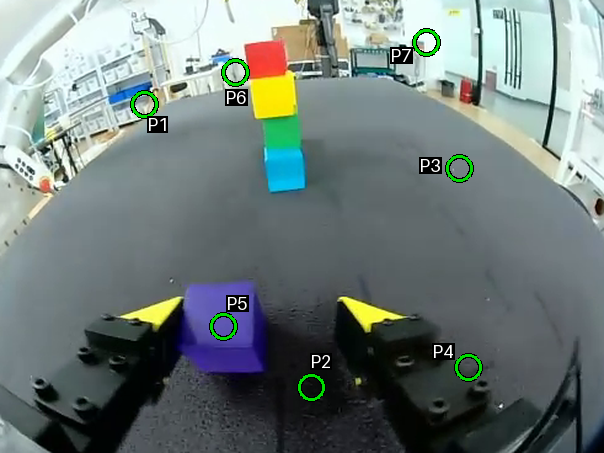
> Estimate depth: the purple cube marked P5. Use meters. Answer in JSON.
{"answer_m": 0.08}
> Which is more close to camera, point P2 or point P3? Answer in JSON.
{"answer": "point P2"}
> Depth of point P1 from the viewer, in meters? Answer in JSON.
{"answer_m": 3.62}
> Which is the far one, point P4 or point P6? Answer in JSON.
{"answer": "point P6"}
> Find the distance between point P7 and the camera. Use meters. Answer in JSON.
{"answer_m": 3.45}
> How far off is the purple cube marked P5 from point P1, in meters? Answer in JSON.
{"answer_m": 4.97}
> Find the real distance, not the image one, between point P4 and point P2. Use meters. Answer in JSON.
{"answer_m": 0.07}
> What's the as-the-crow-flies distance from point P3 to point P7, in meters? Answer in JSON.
{"answer_m": 5.05}
